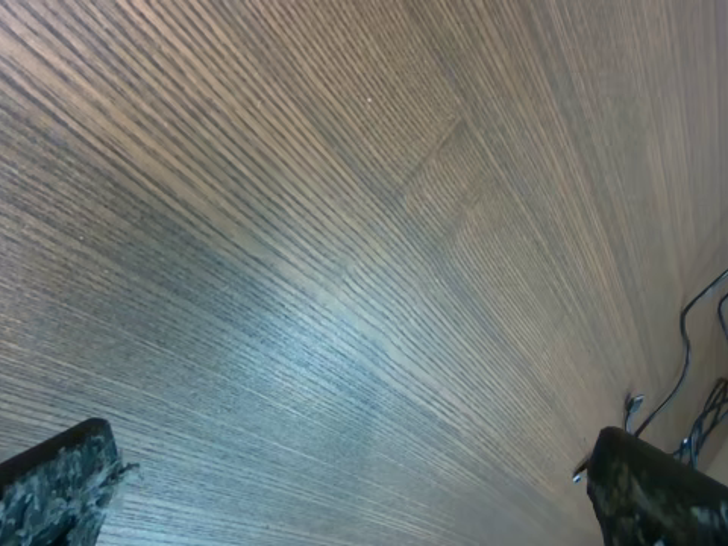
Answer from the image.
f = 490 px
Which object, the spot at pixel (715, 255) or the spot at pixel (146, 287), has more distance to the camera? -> The spot at pixel (715, 255)
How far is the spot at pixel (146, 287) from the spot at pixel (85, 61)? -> 6.1 centimeters
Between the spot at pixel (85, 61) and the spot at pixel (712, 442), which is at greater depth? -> The spot at pixel (712, 442)
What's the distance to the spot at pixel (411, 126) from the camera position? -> 18.3 centimeters
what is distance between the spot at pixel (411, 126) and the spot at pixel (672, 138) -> 22.9 centimeters
